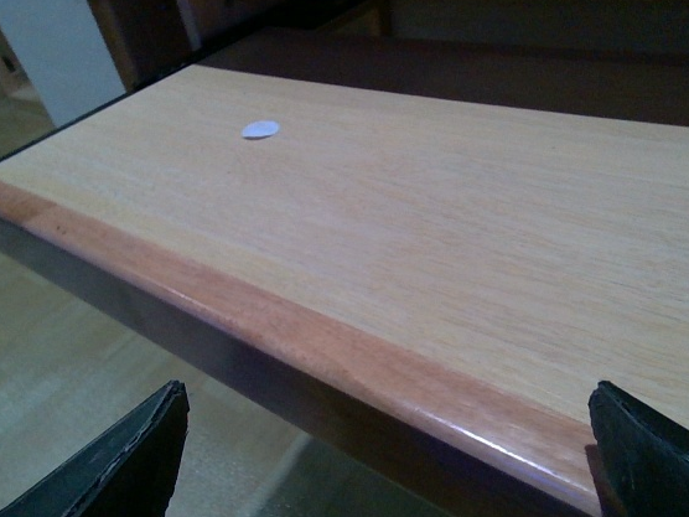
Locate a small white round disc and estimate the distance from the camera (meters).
[260, 128], 0.326m
